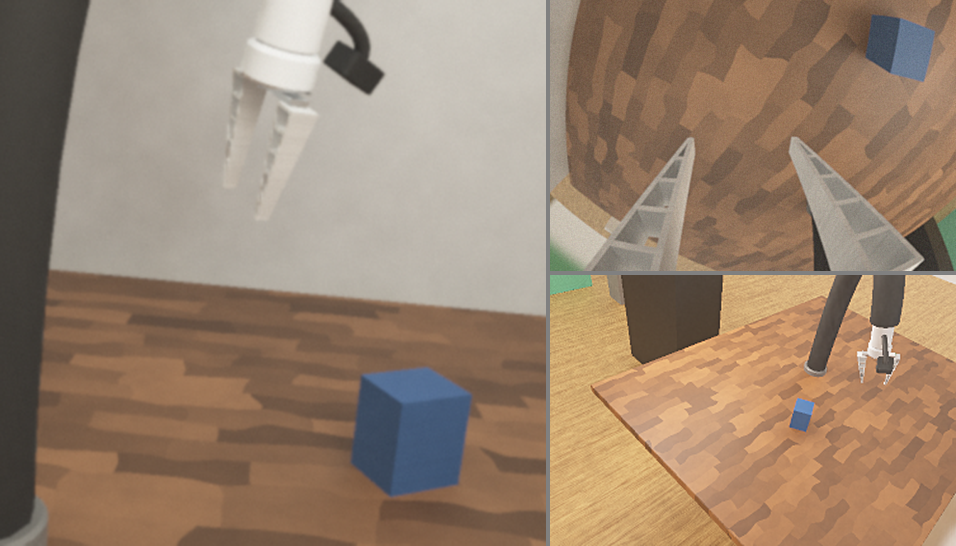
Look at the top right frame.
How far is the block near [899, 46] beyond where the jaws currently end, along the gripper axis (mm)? 61 mm
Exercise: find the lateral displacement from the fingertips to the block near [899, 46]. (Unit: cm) Right 17.3 cm
